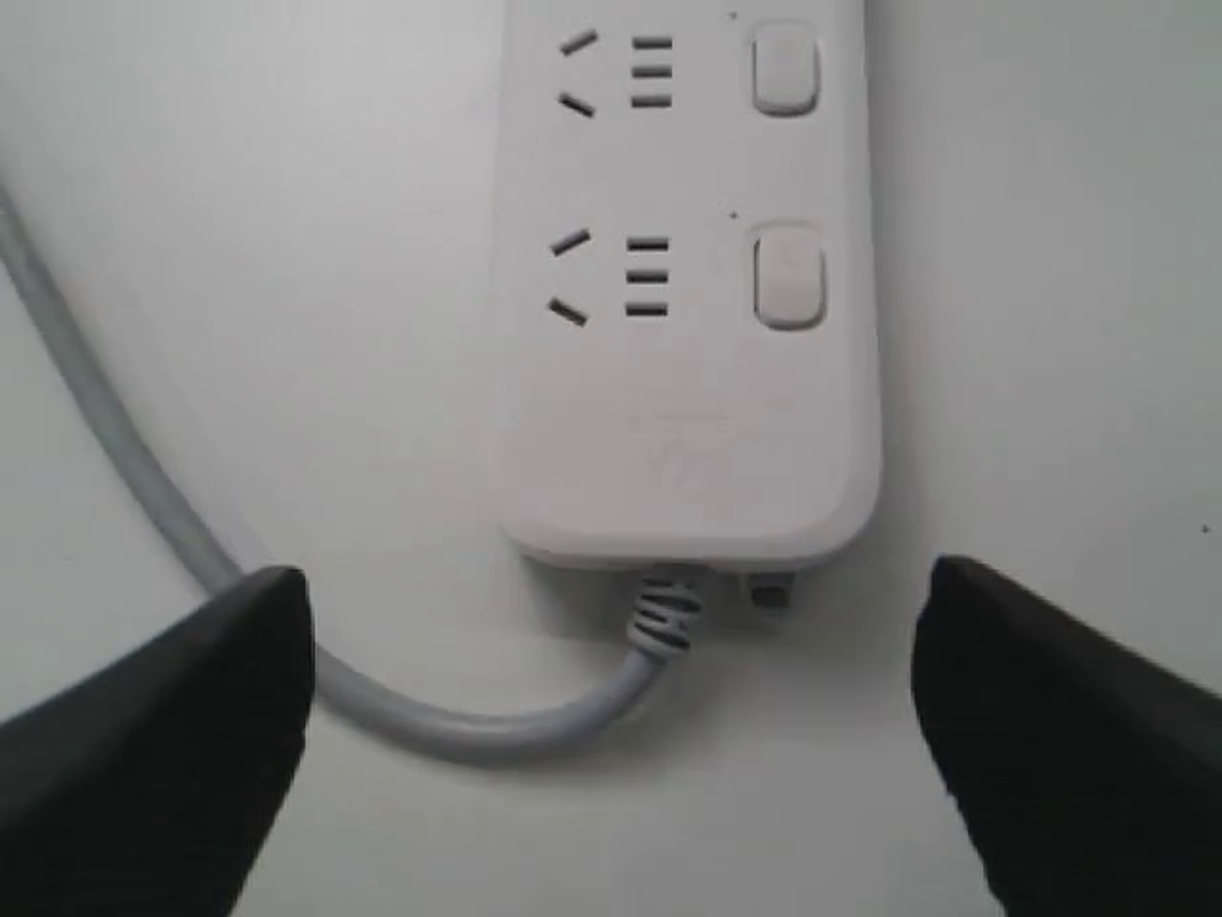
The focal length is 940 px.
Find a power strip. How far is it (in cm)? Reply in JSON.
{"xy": [684, 230], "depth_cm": 15.9}
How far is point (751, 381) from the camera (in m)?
0.152
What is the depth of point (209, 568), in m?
0.185
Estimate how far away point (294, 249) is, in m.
0.201
